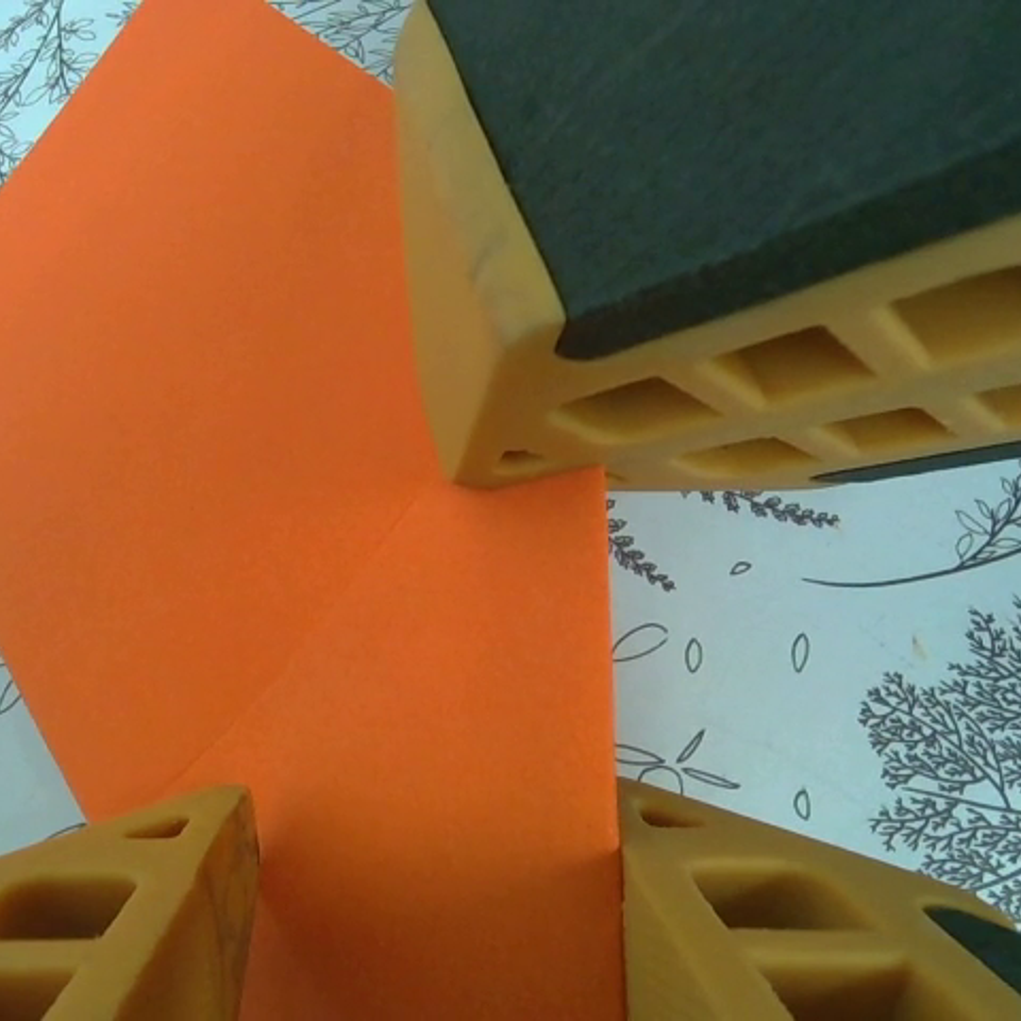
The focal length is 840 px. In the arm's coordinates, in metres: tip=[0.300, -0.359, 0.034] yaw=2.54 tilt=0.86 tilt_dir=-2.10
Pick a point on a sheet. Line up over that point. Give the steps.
Sheet: pixel (256, 426)
Spot straight below the gripper: (412, 822)
Offset right in the image ≈ -0.020 m
Offset up in the image ≈ 0.050 m
Image right, in the arm's axes = (cos(yaw), sin(yaw)) = (cos(2.54), sin(2.54)) = (-0.824, 0.566)
Image up, in the arm's axes = (-sin(yaw), cos(yaw)) = (-0.566, -0.824)
Move = offset right · image right + offset up · image up = -0.020 · (-0.824, 0.566) + 0.050 · (-0.566, -0.824) = (-0.012, -0.053) m
New position = tip + move = (0.300, -0.359) + (-0.012, -0.053) = (0.288, -0.412) m
Length of the move = √((-0.012)² + (-0.053)²) = 0.054 m
Already lined up (within 0.02 m)? 0.054 ≥ 0.02, so no
